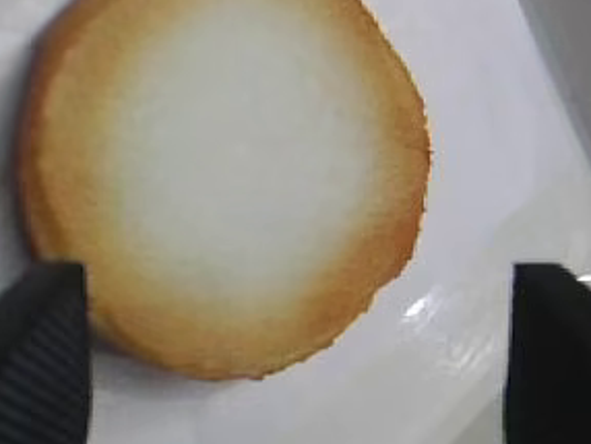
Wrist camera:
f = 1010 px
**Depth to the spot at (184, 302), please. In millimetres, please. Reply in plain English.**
The depth is 214mm.

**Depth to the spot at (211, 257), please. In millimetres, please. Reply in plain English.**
The depth is 217mm.

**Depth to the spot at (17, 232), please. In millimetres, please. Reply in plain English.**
The depth is 207mm.

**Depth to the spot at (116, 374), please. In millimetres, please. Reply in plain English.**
The depth is 223mm.

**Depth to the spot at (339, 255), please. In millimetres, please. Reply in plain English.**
The depth is 234mm.

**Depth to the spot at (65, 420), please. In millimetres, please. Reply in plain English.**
The depth is 112mm.

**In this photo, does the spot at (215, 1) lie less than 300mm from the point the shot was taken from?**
yes

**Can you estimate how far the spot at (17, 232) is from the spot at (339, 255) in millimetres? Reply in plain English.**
Straight line: 72mm.

